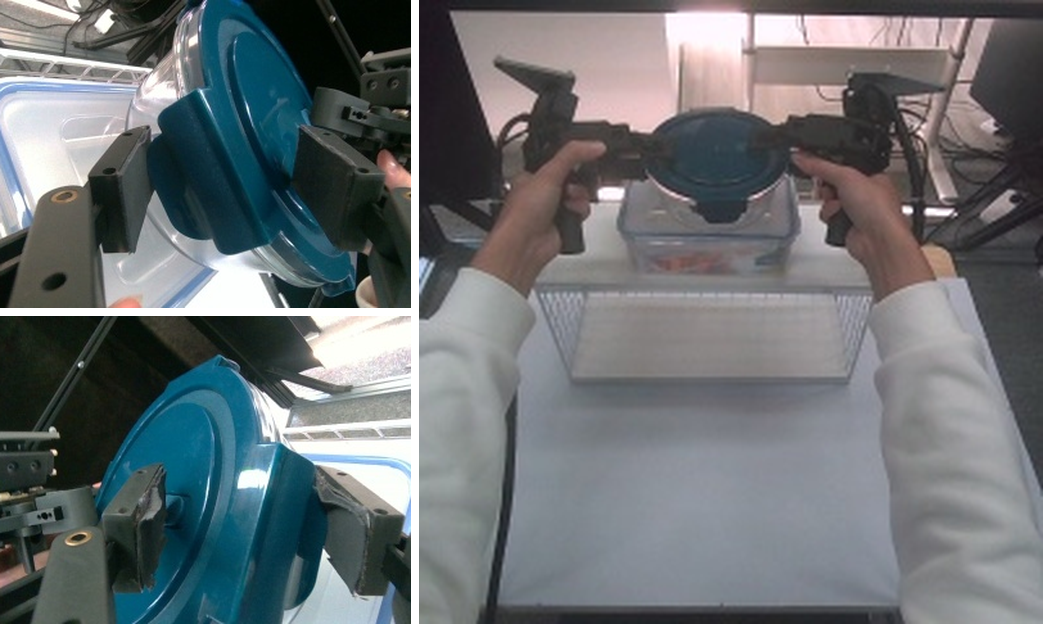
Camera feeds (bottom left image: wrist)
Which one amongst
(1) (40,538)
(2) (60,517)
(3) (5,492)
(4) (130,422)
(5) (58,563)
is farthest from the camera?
(4) (130,422)

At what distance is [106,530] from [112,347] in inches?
48.79

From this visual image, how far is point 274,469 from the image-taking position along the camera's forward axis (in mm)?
68

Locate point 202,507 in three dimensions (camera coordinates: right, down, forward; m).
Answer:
(-0.001, 0.011, 0.081)

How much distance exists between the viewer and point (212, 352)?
4.600ft

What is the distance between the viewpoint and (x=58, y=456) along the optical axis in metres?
1.075

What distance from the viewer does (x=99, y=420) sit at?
3.768ft

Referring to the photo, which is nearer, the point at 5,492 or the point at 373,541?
the point at 373,541

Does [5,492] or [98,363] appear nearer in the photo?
[5,492]

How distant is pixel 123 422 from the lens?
1210mm

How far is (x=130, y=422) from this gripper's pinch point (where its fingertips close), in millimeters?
1186

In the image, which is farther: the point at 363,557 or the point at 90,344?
the point at 90,344

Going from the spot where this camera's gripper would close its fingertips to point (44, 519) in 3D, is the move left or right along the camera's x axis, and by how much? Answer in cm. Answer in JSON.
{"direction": "left", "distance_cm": 10.8}

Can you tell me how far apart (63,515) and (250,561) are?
134 mm

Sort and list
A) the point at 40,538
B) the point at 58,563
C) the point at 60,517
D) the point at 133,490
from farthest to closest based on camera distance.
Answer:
the point at 40,538, the point at 60,517, the point at 133,490, the point at 58,563

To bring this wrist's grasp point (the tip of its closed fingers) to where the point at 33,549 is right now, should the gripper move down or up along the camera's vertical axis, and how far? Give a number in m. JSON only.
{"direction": "down", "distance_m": 0.049}

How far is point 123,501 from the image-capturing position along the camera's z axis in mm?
68

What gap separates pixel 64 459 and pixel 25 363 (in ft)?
1.163

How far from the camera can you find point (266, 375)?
140.9cm

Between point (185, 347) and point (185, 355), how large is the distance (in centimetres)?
3.5

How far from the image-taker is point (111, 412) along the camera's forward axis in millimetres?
1173

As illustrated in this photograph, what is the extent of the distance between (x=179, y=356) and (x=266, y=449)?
1.359 metres

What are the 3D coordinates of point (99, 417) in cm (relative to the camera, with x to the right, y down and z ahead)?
(-42.8, -21.7, 114.6)

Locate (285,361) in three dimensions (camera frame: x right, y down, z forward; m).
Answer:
(0.386, -0.520, 1.320)

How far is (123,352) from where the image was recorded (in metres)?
1.163

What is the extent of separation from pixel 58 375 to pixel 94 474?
399 mm

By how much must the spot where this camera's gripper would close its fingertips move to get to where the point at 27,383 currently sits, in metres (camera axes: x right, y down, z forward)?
(-0.638, -0.312, 0.887)
